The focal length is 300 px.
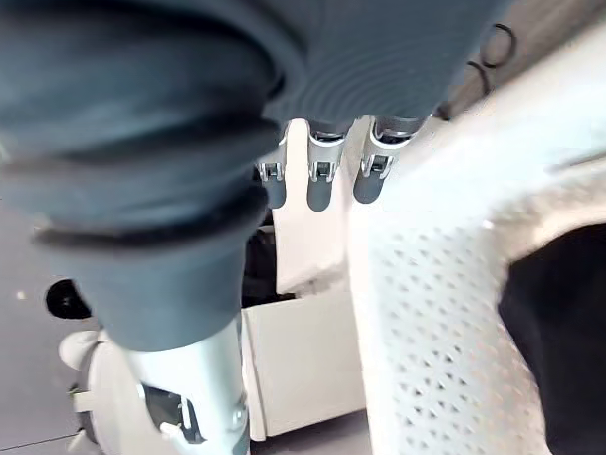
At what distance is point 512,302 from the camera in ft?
0.622

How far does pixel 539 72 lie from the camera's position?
0.464 ft

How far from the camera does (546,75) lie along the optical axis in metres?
0.138

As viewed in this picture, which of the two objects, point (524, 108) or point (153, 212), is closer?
point (153, 212)

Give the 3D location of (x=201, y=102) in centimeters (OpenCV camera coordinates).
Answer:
(-1.5, -1.8, 4.4)

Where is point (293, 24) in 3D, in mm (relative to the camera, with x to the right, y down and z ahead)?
(-2, -33, 51)

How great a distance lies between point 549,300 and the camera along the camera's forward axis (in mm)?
170

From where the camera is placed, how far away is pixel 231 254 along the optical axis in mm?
61

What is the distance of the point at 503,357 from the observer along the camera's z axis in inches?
7.31

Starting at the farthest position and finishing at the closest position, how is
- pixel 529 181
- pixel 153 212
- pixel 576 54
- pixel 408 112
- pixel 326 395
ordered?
pixel 326 395
pixel 529 181
pixel 576 54
pixel 408 112
pixel 153 212

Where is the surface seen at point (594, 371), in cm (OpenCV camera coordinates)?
(13.7, 6.8, 14.0)

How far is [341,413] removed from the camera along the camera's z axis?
0.359 meters

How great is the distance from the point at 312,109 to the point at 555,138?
0.149m

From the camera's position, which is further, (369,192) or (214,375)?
(369,192)

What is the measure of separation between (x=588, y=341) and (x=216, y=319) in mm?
182

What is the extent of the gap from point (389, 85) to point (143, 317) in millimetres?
74

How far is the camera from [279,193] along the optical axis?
0.519ft

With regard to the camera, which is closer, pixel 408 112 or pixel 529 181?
pixel 408 112

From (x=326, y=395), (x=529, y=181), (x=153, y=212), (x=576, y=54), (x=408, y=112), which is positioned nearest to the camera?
(x=153, y=212)

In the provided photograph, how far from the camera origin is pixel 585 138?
0.152 metres

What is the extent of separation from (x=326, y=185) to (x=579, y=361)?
15.6 cm

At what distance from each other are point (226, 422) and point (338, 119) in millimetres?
81

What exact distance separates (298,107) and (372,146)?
7.6 cm
